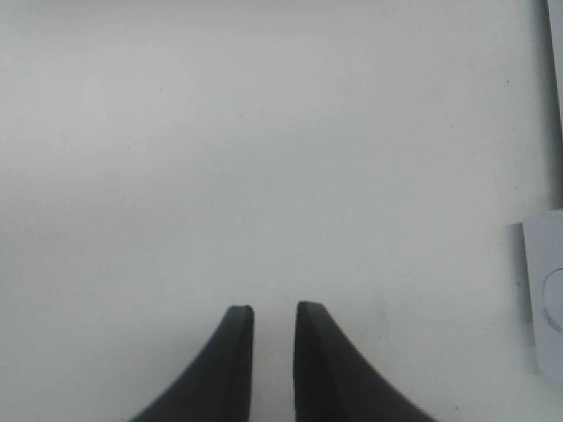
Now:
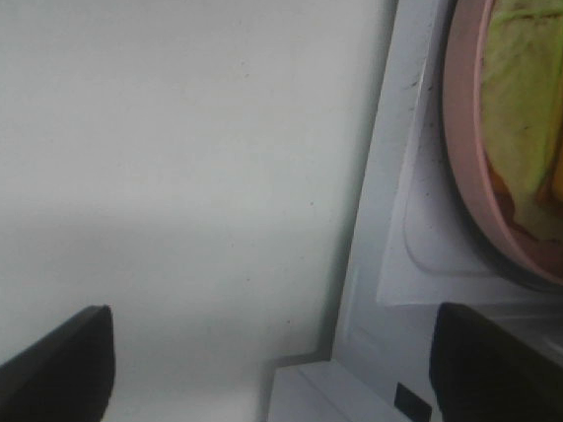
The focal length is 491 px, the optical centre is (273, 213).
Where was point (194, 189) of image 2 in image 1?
[407, 79]
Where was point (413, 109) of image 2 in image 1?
out of view
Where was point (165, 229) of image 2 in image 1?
[392, 115]
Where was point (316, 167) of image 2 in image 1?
[501, 42]
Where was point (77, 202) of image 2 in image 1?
[325, 104]
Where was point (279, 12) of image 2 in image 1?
out of view
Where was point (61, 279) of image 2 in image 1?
[327, 165]
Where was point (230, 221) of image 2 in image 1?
[441, 101]
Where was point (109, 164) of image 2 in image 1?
[341, 70]
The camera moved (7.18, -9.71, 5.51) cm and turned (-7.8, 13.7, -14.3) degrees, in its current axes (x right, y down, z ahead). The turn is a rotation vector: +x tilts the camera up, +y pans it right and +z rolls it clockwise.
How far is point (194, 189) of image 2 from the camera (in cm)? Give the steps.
Match in image 1: (407, 79)
Lens distortion: small
Corrected for the turn = (407, 79) rotated by (7.8, -13.7, 14.3) degrees = (327, 36)
Disparity in y = 36 - 189 = -153 px
Pixels from centre = 36 - 213 = -177 px
Depth = (focal length * move down - pixels from centre * move ahead) / disparity = (491 * (-9.71) - (-177) * 5.51) / (-153) = (-4767.61 - (-975.27)) / (-153) = -3792.34 / (-153) = 24.8 cm
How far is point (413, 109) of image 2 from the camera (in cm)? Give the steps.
Match in image 1: out of view, so can't triangulate
Depth: about 23.7 cm
